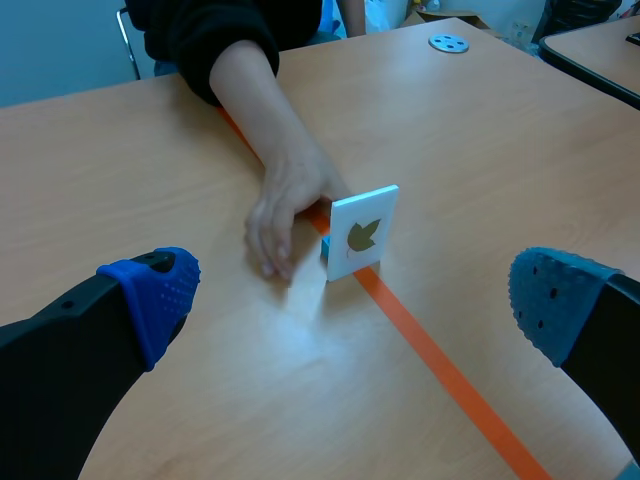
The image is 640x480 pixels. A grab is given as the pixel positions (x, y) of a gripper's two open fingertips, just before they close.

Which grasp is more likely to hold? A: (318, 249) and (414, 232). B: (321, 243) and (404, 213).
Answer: B

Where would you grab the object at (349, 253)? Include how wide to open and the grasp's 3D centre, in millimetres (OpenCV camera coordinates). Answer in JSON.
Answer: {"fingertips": [[317, 236], [402, 212]], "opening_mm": 79, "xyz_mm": [32, -19, 328]}

